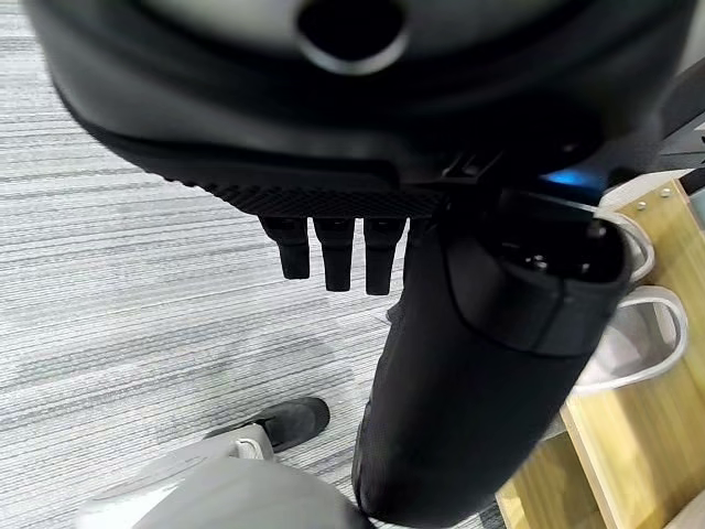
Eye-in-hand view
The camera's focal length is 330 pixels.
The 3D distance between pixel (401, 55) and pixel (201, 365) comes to 0.566 metres.
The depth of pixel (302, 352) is 0.558 metres.
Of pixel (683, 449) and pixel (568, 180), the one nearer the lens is pixel (568, 180).
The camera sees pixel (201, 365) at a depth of 0.517 metres.
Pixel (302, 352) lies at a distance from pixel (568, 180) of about 0.540 metres.
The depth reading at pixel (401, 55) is 0.043 metres.
